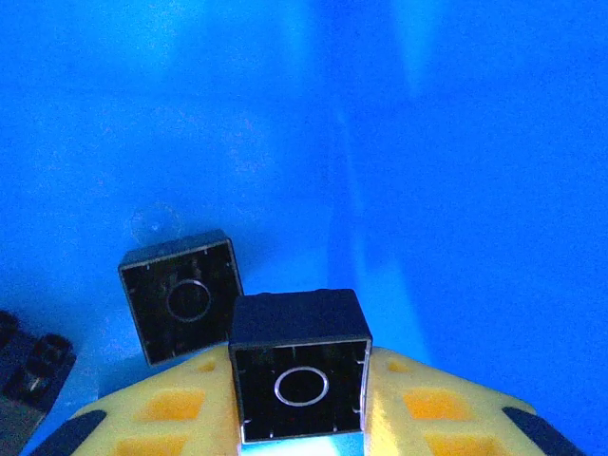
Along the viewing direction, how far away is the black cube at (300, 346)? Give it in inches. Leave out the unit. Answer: 3.2
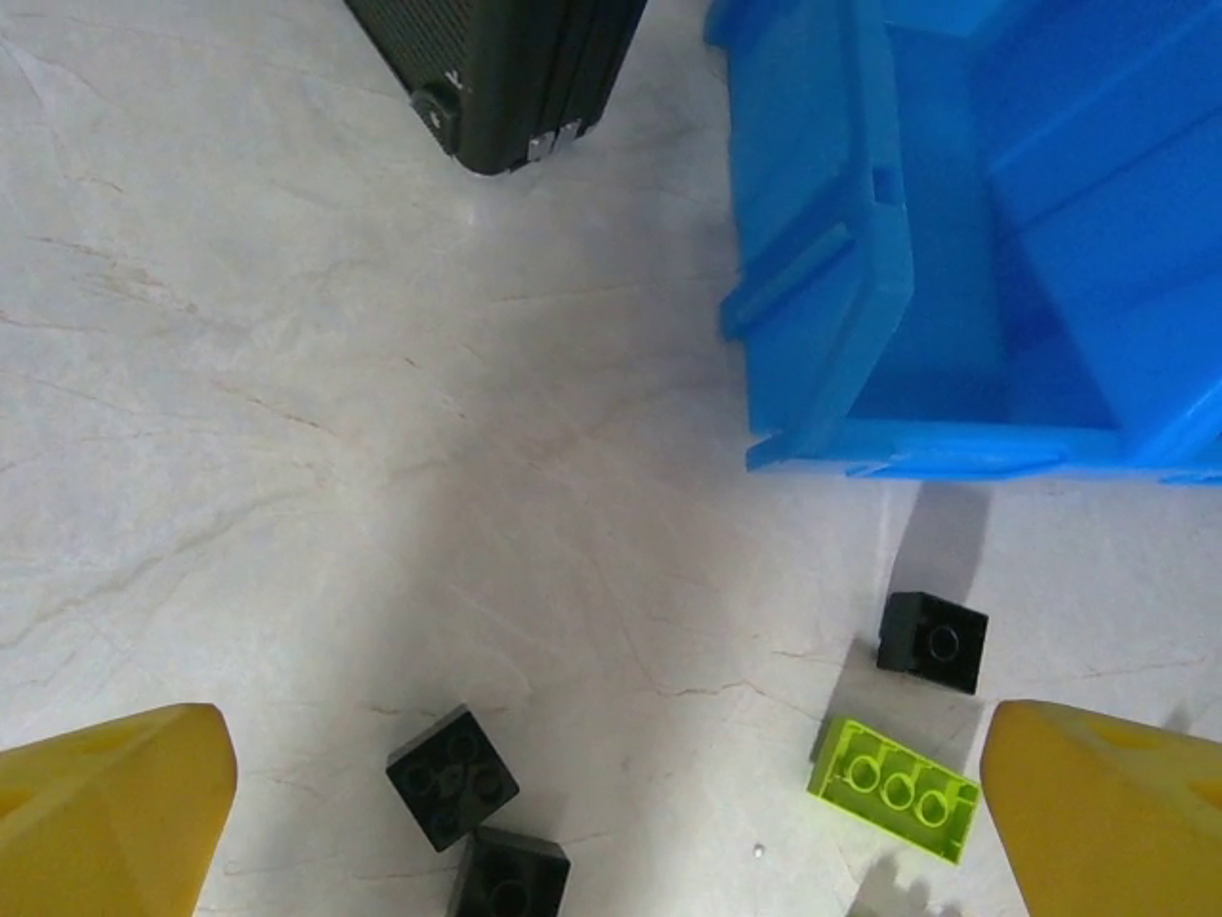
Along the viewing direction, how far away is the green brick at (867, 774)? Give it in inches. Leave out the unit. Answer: 11.1
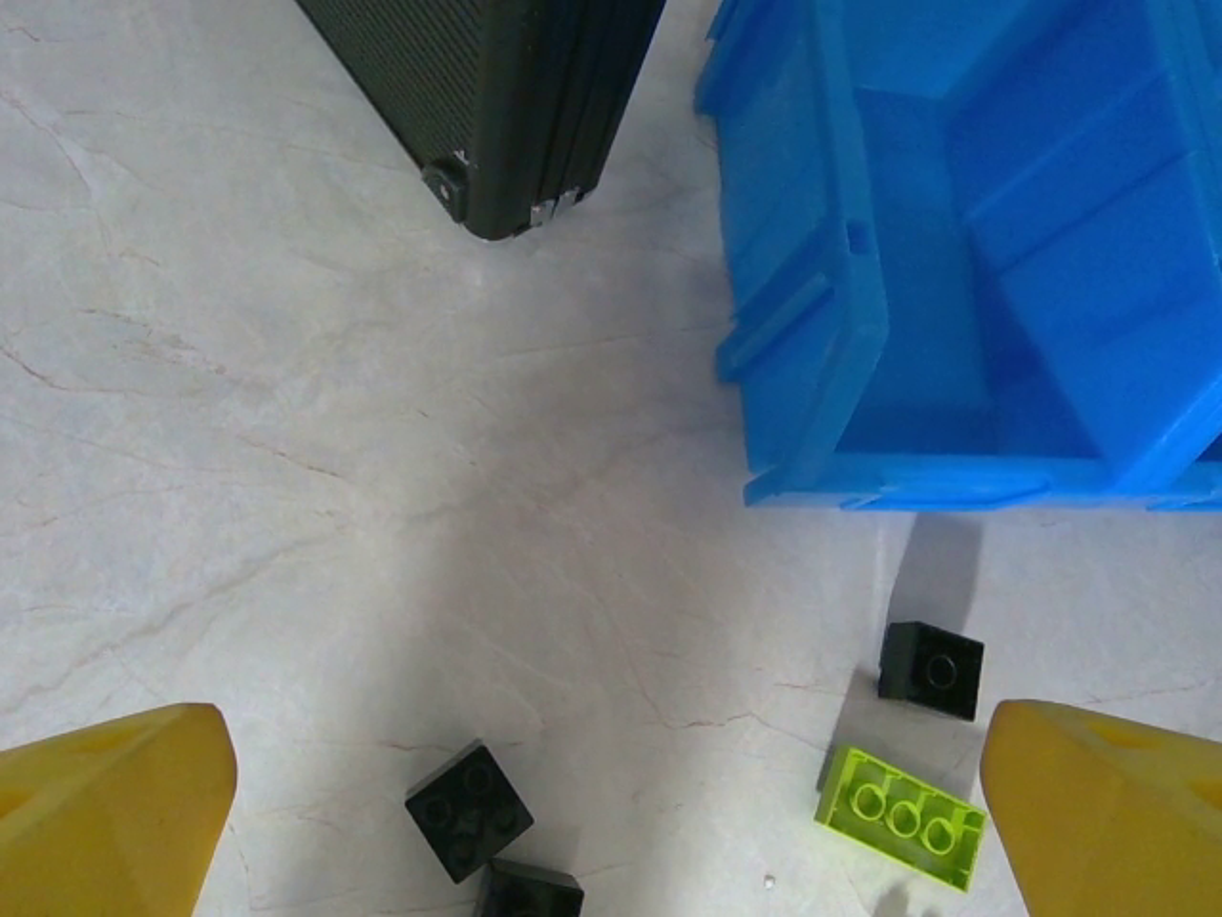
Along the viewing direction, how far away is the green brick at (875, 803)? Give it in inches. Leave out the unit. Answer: 11.3
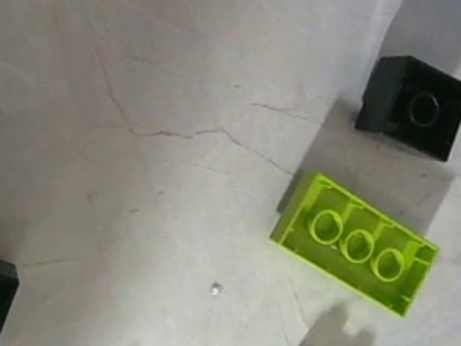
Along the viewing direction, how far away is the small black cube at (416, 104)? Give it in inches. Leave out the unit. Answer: 9.9
